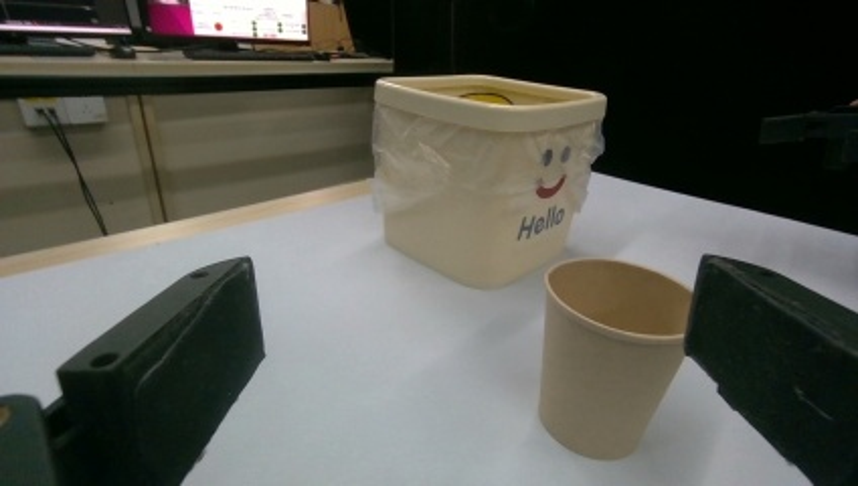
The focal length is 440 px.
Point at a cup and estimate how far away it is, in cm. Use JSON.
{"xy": [618, 306], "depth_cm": 24.1}
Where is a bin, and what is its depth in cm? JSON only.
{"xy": [486, 140], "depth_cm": 30.1}
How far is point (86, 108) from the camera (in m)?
1.187
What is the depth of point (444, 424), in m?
0.232
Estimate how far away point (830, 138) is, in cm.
39.1
